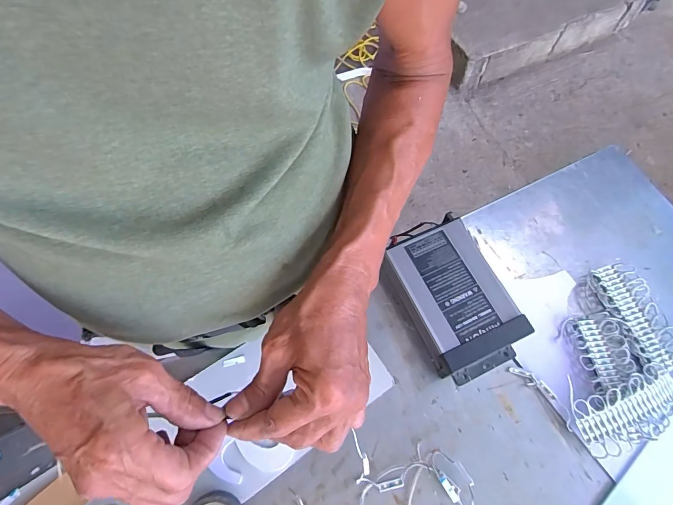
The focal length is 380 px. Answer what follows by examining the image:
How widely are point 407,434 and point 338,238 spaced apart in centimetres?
26.6

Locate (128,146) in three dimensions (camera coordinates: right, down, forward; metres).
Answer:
(-0.114, -0.058, 0.214)

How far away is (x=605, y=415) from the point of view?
41.5 cm

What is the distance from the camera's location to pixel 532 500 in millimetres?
403

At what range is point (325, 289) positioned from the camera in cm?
26.2

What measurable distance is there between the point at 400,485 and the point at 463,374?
0.140 m

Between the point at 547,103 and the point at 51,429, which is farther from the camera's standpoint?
the point at 547,103

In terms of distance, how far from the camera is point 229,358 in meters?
0.450

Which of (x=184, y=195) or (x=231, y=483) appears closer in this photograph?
(x=184, y=195)

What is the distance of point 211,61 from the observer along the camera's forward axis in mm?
182

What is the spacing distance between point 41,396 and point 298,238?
0.181 meters

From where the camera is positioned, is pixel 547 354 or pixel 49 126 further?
pixel 547 354

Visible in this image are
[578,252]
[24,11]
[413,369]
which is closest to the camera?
[24,11]

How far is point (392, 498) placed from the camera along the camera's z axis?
0.400 meters

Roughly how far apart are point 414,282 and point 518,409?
0.627 ft

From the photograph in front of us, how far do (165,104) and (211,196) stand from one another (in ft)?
0.210

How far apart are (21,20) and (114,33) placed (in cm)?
2.9

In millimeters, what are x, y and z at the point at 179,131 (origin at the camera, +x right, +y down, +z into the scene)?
(-90, -70, 223)

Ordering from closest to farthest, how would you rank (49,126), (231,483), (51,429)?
1. (49,126)
2. (51,429)
3. (231,483)

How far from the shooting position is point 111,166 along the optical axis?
212mm

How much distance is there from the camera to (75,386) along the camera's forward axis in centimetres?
22.7

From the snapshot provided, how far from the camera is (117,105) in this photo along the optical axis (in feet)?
0.624

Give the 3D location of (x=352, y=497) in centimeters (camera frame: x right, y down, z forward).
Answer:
(1.7, 25.7, 40.1)
